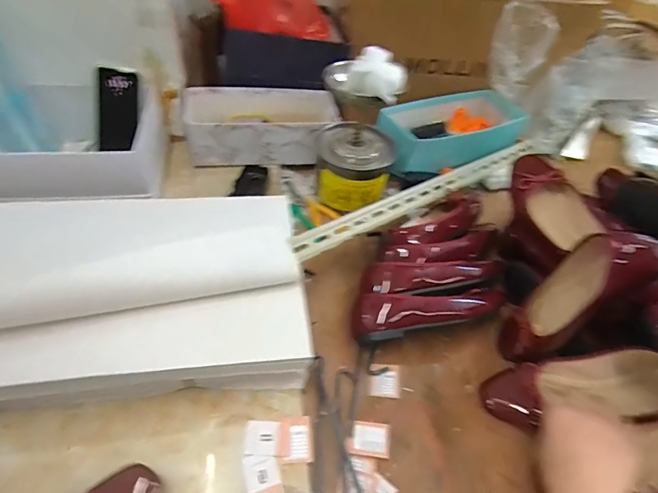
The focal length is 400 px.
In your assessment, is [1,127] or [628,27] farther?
[628,27]

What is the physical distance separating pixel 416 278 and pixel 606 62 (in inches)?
24.67

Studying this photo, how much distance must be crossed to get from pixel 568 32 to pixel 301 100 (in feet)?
1.825

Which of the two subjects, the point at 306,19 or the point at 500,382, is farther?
the point at 306,19

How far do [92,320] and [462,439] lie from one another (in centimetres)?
46.6

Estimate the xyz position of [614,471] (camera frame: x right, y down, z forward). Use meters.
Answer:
(0.250, 0.197, 0.352)

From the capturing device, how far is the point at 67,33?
26.69 inches

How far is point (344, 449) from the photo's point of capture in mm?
463

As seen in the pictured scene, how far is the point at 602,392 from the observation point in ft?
1.604

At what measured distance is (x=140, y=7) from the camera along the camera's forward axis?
614mm

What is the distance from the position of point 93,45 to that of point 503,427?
91.8 cm

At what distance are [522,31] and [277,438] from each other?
0.823 meters

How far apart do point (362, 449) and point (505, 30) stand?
0.777 metres

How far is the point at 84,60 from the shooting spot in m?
0.721

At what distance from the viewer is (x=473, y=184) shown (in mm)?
819

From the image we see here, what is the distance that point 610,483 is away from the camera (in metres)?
0.342

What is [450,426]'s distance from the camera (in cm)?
51.7

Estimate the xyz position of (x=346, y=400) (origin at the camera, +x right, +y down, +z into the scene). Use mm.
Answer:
(23, 199, 510)

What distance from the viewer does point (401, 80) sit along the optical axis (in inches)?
22.53

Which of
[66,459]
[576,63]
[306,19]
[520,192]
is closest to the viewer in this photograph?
[66,459]

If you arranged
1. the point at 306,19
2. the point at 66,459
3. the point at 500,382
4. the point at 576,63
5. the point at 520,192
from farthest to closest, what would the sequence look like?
the point at 576,63 → the point at 306,19 → the point at 520,192 → the point at 500,382 → the point at 66,459

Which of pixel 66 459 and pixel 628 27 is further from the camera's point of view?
pixel 628 27

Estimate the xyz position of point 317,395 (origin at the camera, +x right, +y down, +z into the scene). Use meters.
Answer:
(-0.015, 0.190, 0.503)
